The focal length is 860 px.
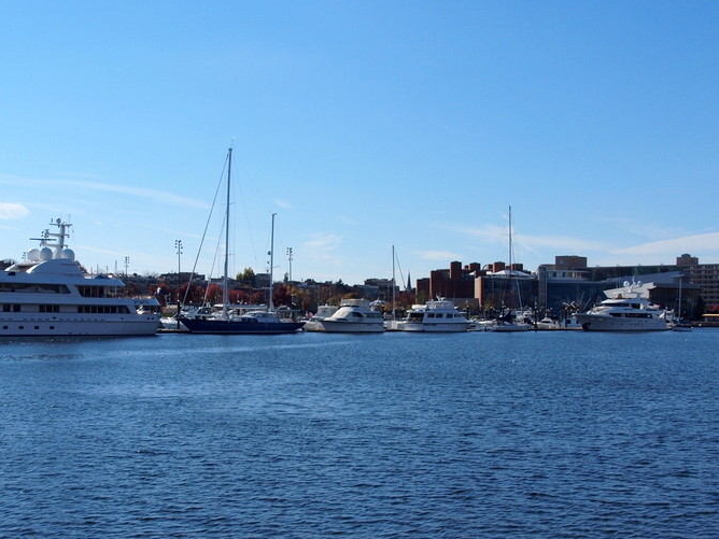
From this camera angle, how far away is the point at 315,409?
48420 millimetres

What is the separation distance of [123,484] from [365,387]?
3604 centimetres

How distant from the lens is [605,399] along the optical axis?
55539mm

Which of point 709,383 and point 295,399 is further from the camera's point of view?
point 709,383

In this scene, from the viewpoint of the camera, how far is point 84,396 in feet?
173

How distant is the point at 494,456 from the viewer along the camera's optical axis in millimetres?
33532

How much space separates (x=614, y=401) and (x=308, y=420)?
21.4 m

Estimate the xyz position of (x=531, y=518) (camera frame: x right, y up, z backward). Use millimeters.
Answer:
(4746, -6938, -23722)

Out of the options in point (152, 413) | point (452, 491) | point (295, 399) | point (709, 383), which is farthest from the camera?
point (709, 383)

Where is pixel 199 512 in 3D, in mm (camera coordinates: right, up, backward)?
(-4498, -6858, -23534)

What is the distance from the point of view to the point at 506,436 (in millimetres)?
38947

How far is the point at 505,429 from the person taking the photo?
41.1 meters

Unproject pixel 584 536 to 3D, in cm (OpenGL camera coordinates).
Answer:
(575, -686, -2191)

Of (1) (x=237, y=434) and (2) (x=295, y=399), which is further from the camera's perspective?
(2) (x=295, y=399)

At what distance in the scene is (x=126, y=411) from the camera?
4569 cm

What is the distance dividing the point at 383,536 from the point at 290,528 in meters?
2.47

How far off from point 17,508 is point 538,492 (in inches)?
622

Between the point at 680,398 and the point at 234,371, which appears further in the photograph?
the point at 234,371

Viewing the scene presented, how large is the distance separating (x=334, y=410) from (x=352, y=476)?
18.9 metres

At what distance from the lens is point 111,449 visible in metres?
33.7

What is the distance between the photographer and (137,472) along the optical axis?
29012mm

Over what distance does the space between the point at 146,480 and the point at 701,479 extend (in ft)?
61.9

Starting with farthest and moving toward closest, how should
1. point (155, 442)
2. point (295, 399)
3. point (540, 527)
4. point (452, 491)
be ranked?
1. point (295, 399)
2. point (155, 442)
3. point (452, 491)
4. point (540, 527)
